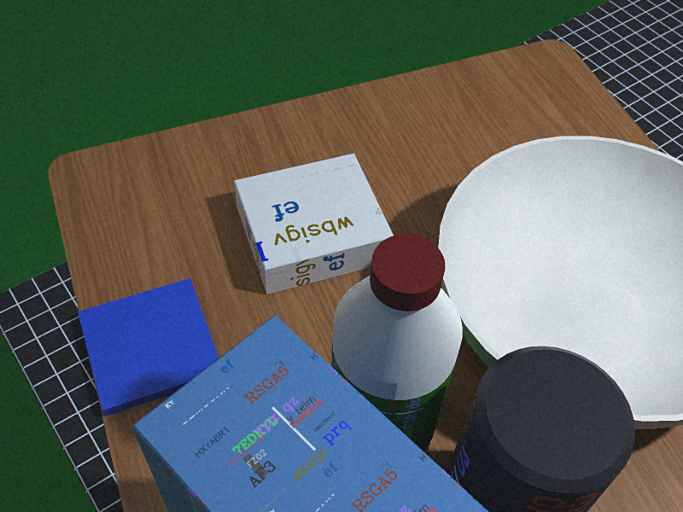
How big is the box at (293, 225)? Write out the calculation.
Physical size ≈ 8.6 cm
Edges: (247, 238), (377, 204)
Apparent size = sqrt((377 - 247)^2 + (238 - 204)^2) = 134 px
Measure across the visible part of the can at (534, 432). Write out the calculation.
Physical size ≈ 6.4 cm
Edges: (470, 409), (624, 465)
Apparent size = sqrt((624 - 470)^2 + (465 - 409)^2) = 164 px
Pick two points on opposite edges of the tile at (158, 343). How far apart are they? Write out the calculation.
Physical size ≈ 7.0 cm
Edges: (91, 364), (208, 328)
Apparent size = sqrt((208 - 91)^2 + (364 - 328)^2) = 122 px
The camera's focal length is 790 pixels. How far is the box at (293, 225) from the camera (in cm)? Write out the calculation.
Depth = focal length * physical size / apparent size = 790 * 8.6 / 134 = 50.7 cm
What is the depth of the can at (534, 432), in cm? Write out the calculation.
Depth = focal length * physical size / apparent size = 790 * 6.4 / 164 = 30.8 cm
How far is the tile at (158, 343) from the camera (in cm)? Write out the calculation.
Depth = focal length * physical size / apparent size = 790 * 7.0 / 122 = 45.3 cm
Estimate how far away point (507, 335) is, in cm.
48.0
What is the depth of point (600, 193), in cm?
52.0
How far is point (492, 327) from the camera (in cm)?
47.8
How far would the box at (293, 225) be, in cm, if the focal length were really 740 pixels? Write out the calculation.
Depth = focal length * physical size / apparent size = 740 * 8.6 / 134 = 47.5 cm
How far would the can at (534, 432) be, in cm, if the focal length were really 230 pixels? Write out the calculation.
Depth = focal length * physical size / apparent size = 230 * 6.4 / 164 = 9.0 cm
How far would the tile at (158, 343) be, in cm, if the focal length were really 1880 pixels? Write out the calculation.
Depth = focal length * physical size / apparent size = 1880 * 7.0 / 122 = 107.9 cm
